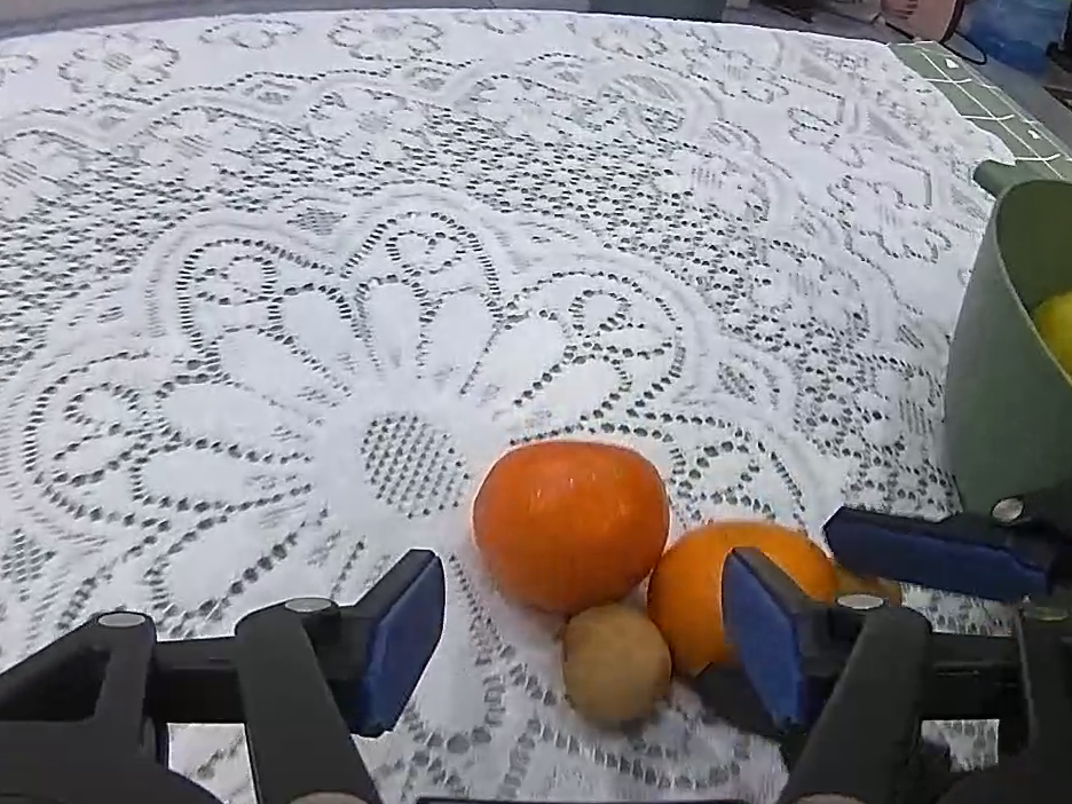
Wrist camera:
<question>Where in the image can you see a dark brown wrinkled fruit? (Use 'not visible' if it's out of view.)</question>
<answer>not visible</answer>
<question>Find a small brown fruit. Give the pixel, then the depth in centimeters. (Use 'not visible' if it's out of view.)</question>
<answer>(619,665), 18.1 centimeters</answer>
